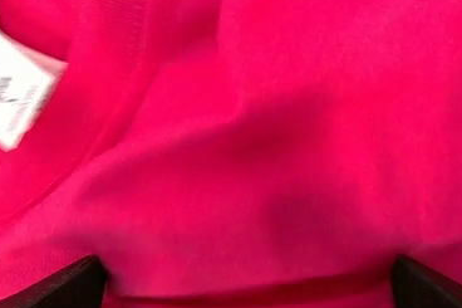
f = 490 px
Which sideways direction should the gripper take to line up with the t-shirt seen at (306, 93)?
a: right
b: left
a
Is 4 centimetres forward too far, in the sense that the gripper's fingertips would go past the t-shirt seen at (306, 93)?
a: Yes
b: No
a
